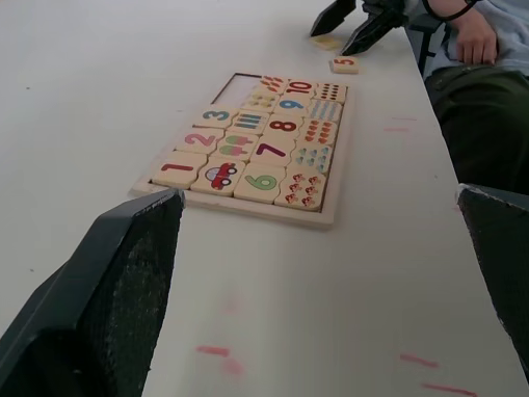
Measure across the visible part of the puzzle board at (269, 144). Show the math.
Actual size ≈ 12.9 cm
Opposite edges: (181, 129), (345, 158)
Size in pixels = √((345 - 181)² + (158 - 129)²) = 167 px
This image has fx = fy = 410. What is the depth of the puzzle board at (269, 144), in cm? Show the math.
Distance from the camera = focal length · actual size / size in pixels = 410 · 12.9 / 167 = 31.7 cm
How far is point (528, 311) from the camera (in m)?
0.07
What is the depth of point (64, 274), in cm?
6.1
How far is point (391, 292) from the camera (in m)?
0.21
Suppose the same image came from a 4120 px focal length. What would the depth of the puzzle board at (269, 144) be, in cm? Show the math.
Distance from the camera = focal length · actual size / size in pixels = 4120 · 12.9 / 167 = 318.3 cm
